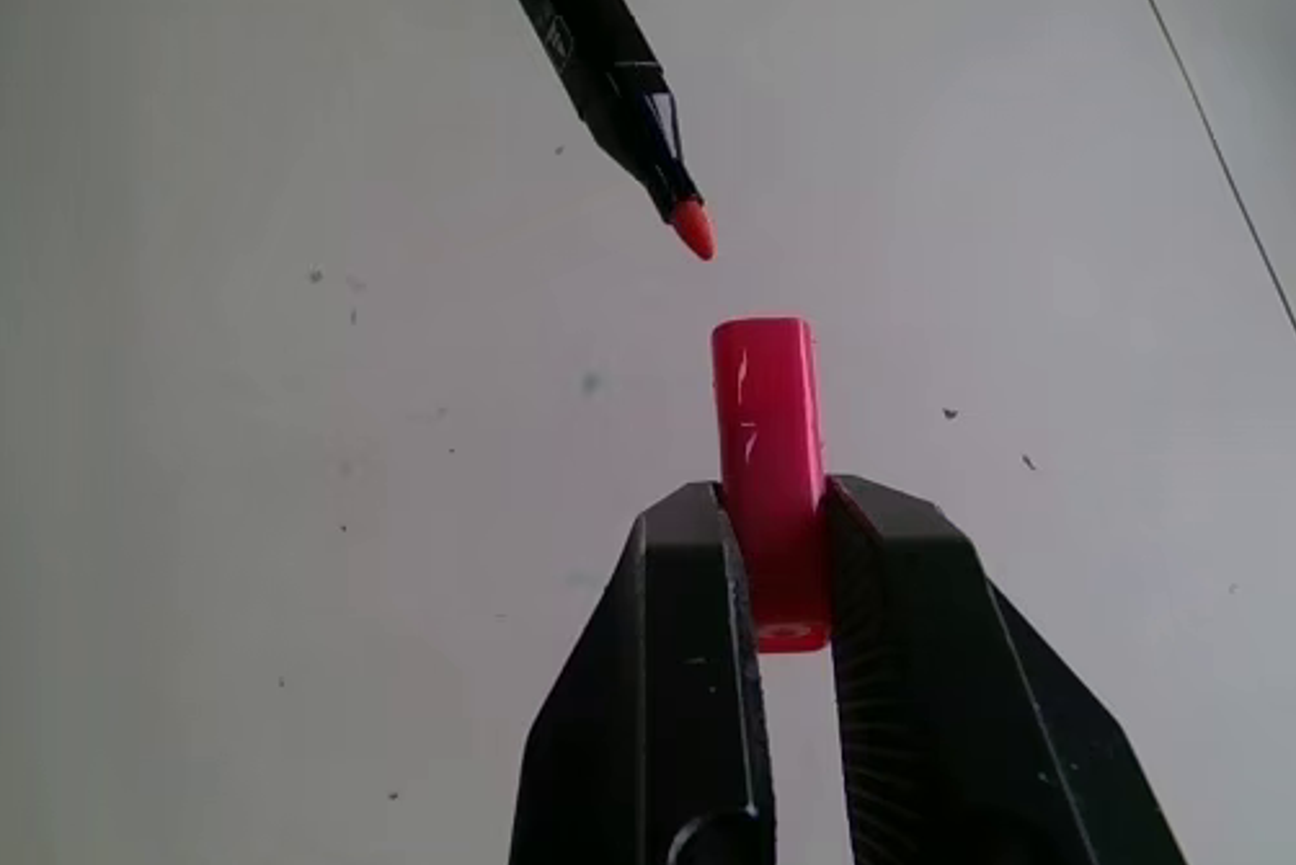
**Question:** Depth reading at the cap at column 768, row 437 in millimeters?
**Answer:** Around 101 mm.

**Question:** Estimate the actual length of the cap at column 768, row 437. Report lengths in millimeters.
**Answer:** Around 34 mm.

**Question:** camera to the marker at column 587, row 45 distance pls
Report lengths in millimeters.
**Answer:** Around 118 mm.

